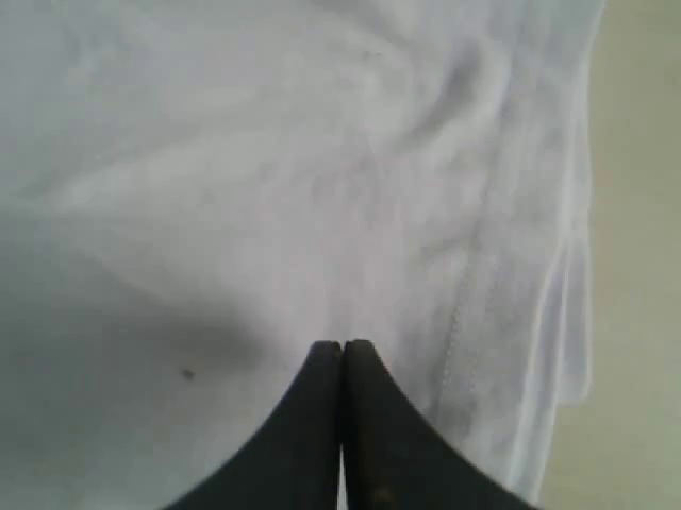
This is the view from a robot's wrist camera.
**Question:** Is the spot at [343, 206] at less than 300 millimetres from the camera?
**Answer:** Yep.

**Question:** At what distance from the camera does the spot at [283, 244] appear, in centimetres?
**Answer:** 15.3

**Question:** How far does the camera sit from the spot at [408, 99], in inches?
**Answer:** 6.2

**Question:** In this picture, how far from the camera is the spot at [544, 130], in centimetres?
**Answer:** 15.4

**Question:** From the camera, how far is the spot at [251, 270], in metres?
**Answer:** 0.153

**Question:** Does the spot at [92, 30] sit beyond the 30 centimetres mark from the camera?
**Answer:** Nope.

